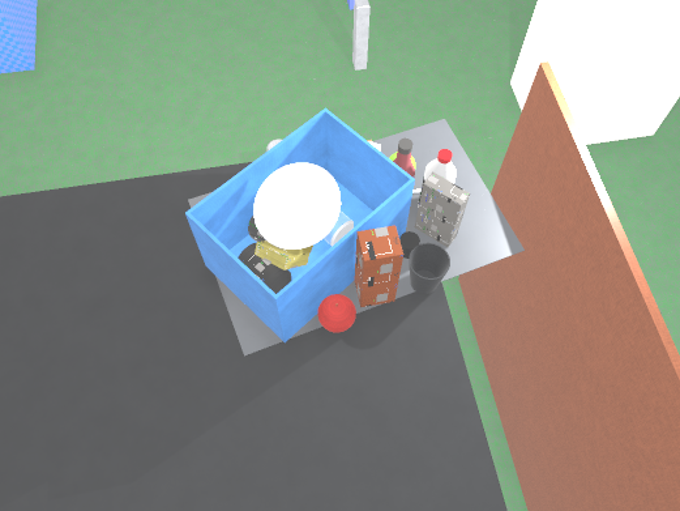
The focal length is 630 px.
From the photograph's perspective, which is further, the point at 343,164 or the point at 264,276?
the point at 343,164

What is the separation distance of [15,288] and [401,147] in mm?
891

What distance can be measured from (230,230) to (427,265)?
443mm

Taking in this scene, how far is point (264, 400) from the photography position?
1290mm

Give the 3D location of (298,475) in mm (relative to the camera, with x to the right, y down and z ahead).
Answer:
(-81, 426, 1218)

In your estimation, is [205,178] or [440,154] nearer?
[440,154]

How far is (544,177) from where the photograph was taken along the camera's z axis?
153.4 centimetres

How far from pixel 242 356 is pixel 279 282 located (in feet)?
0.568

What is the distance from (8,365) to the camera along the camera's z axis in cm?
132.6

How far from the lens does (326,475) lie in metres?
1.218

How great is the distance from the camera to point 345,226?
1.405 m

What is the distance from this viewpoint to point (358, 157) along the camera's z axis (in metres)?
1.391

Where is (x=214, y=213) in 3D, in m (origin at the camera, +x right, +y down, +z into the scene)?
(-0.256, -0.085, 1.309)

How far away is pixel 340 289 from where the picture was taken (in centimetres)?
138.8

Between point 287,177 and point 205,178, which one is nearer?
point 287,177

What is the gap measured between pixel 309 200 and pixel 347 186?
0.223 m

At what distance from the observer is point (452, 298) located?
240.9 centimetres

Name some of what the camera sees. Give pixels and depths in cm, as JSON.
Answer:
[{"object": "bowl", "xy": [296, 205], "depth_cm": 132.5}, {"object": "box", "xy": [441, 209], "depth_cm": 136.1}]
